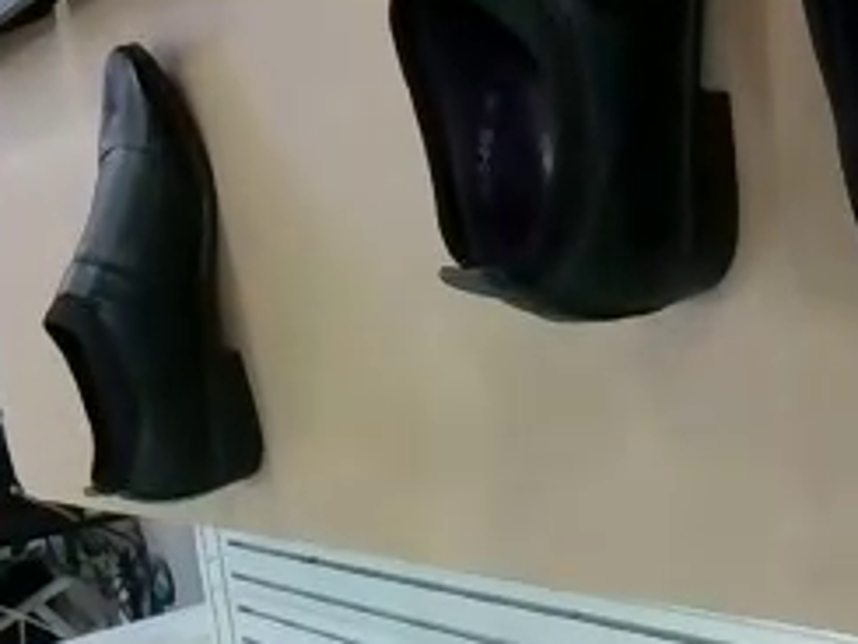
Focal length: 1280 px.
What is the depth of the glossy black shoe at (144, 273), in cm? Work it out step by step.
Actual size ≈ 9.1 cm
Edges: (60, 290), (215, 260)
Size in pixels = √((215 − 60)² + (290 − 260)²) = 158 px
Depth = focal length × actual size ÷ size in pixels = 1280 × 9.1 ÷ 158 = 73.7 cm
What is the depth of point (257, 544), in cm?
107.5
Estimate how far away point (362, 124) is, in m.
0.596
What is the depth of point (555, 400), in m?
0.533
